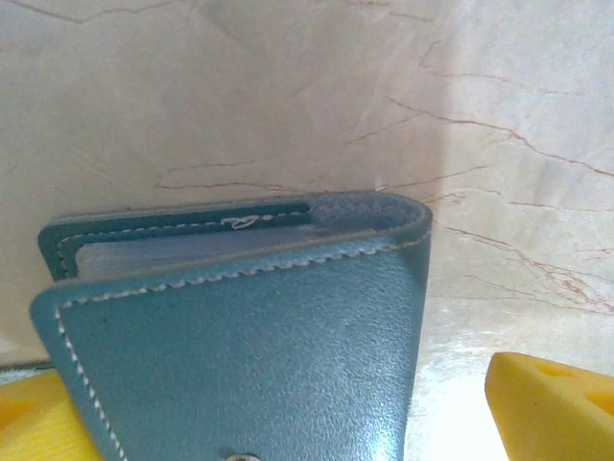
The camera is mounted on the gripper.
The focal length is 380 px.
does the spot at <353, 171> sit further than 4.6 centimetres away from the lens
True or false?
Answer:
true
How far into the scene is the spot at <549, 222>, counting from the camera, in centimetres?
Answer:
8.9 centimetres from the camera.
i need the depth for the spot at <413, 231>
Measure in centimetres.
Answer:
The camera is 7.2 centimetres from the spot at <413, 231>.
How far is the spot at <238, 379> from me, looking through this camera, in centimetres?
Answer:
Approximately 7.3 centimetres.
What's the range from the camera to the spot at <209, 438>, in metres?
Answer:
I'd say 0.077 metres.
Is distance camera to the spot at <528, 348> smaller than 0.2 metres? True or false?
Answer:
true
